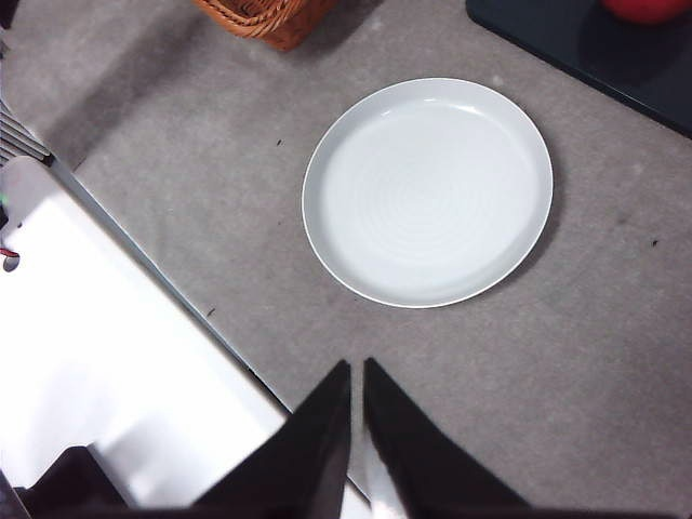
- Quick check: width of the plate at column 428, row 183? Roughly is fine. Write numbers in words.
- Nineteen centimetres
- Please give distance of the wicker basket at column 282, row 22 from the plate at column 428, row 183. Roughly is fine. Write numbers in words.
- Seventeen centimetres
